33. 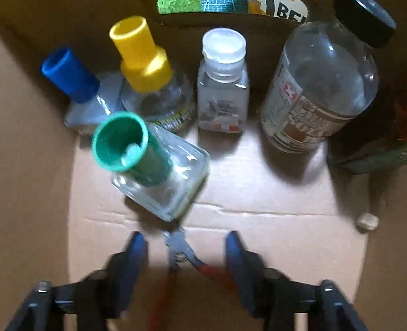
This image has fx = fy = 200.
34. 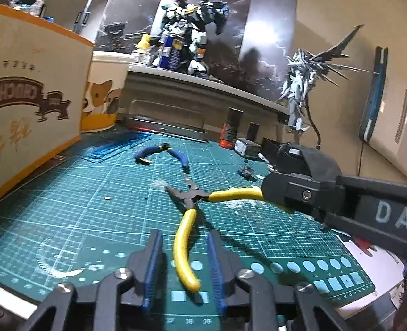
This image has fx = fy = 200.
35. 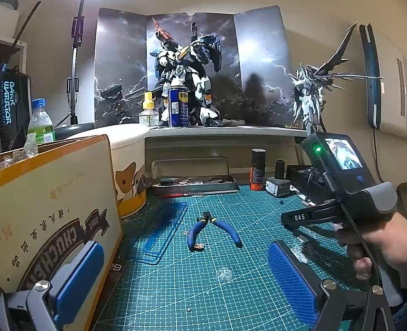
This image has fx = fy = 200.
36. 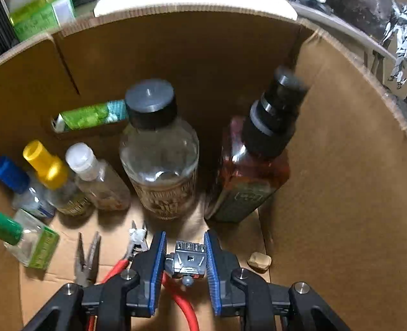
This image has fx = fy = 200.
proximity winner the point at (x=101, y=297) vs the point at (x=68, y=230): The point at (x=101, y=297).
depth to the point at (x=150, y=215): 17.8cm.
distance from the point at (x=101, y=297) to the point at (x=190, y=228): 12.2cm.
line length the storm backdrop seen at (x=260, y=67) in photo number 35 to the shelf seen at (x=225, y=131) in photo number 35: 26.5cm.
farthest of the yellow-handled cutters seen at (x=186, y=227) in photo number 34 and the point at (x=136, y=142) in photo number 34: The point at (x=136, y=142) in photo number 34.
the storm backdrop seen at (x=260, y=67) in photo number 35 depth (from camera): 52.9cm.
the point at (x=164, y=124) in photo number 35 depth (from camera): 44.2cm.
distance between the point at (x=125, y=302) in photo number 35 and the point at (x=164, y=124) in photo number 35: 36.9cm.
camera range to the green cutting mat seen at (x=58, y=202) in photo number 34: 12.9cm.
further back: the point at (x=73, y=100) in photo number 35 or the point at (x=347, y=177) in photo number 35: The point at (x=73, y=100) in photo number 35.
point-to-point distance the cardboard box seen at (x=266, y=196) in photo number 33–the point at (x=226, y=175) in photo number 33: 3.9cm.
